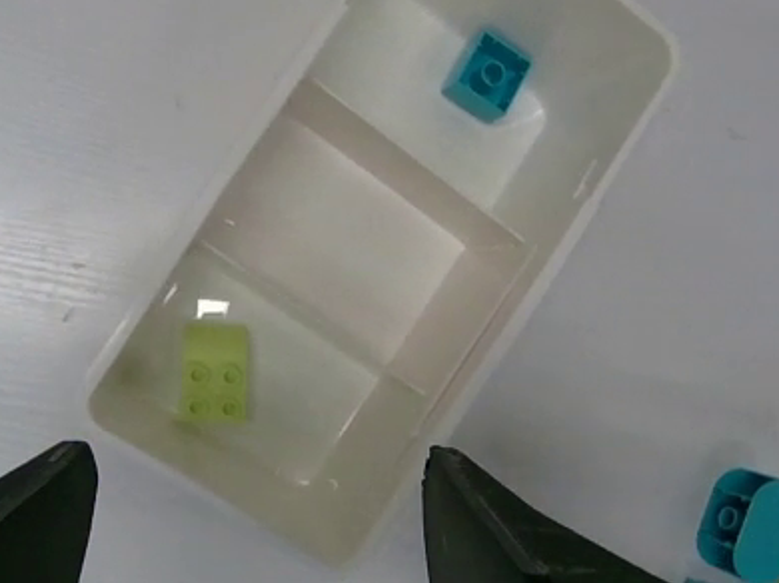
Q: If x increases rightward in the image, is the image x of the lime brick at <220, 374> minus the image x of the teal brick at <492, 72> positive or negative?
A: negative
Q: Should a gripper that must stay clear of the lime brick at <220, 374> avoid moving left from the teal brick at <492, 72>, as seen by the camera?
A: yes
